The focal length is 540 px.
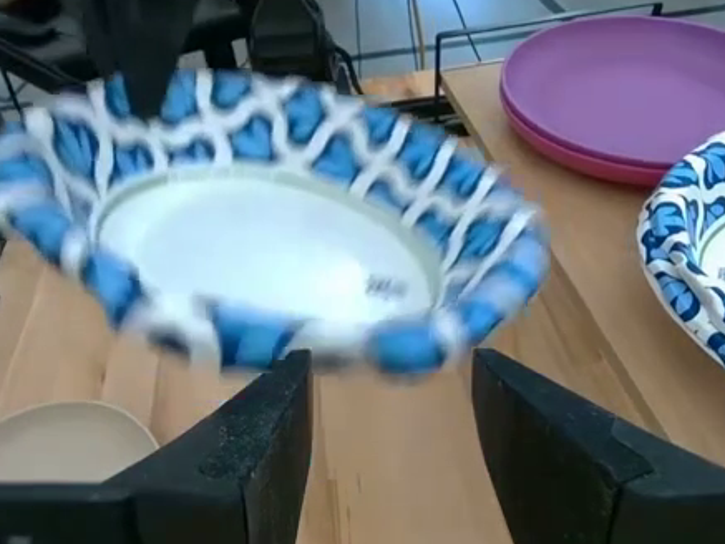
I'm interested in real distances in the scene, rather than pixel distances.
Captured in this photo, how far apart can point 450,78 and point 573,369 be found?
270mm

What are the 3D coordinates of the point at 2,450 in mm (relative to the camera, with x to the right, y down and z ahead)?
(-282, 140, 409)

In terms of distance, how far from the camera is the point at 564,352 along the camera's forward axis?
449mm

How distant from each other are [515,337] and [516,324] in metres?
0.01

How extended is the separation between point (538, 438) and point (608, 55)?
43.5 cm

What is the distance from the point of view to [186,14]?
0.740 ft

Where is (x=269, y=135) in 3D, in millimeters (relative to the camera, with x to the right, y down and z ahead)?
(-40, -58, 230)

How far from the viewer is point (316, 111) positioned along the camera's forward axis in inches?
9.12

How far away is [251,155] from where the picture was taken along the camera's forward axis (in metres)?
0.23

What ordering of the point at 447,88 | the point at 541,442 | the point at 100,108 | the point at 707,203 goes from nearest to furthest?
the point at 541,442 → the point at 100,108 → the point at 707,203 → the point at 447,88

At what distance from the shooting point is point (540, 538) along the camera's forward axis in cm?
7.9

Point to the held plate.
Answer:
[269,224]

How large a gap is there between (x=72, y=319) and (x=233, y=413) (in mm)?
508

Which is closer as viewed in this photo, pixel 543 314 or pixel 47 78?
pixel 543 314

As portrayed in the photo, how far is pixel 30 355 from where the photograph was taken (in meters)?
0.48

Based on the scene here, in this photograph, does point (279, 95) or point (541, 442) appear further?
point (279, 95)

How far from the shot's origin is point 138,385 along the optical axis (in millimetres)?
452

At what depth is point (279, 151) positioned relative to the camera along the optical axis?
0.23 m
